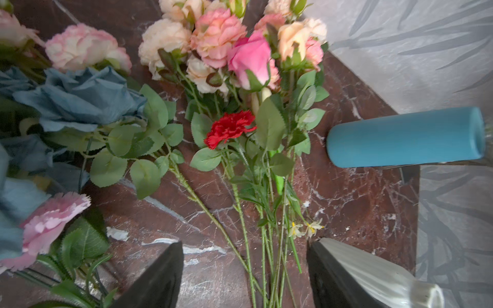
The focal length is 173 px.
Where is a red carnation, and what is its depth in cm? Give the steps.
Position in the image: (229, 127)
Endpoints: (206, 137), (253, 115)
Apparent size = √((253 - 206)² + (137 - 115)²) = 52 px
Physical size ≈ 6.6 cm
Depth = focal length × physical size / apparent size = 173 × 6.6 / 52 = 22.0 cm
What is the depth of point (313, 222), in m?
0.359
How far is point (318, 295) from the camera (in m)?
0.081
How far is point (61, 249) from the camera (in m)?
0.149
